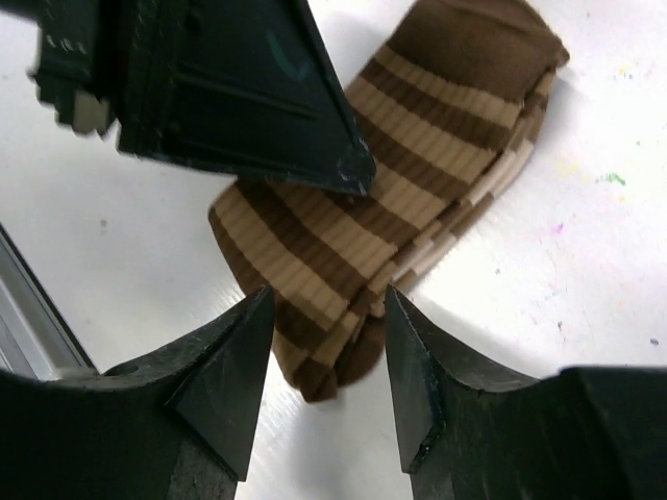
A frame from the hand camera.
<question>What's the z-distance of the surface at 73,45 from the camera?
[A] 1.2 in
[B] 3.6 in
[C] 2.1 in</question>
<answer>B</answer>
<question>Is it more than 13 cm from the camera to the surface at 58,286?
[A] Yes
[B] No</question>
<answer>A</answer>
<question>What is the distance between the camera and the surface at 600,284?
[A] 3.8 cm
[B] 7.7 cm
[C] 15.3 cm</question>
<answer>C</answer>
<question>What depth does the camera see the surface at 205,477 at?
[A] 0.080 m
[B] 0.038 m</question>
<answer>A</answer>
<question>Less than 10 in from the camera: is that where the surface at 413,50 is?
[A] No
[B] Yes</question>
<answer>B</answer>
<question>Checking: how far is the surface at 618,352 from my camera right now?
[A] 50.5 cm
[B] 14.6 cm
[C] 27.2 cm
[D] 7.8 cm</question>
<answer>B</answer>
